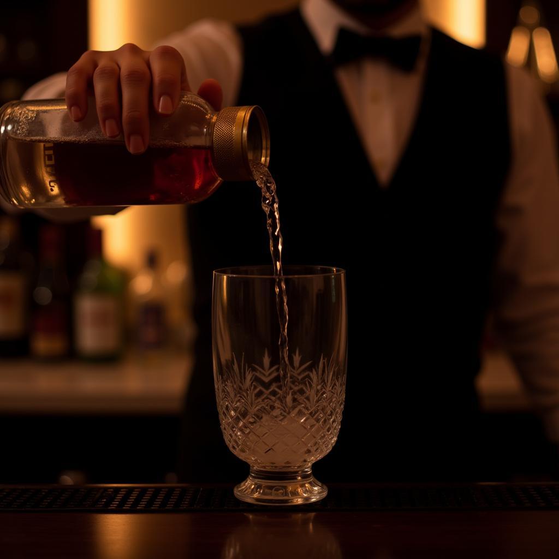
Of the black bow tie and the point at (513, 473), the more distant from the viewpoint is the point at (513, 473).
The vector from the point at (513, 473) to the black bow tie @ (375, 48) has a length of 0.78 m.
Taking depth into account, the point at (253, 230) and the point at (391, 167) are 0.20 m apart.
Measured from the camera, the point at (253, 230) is 1.66 m away.
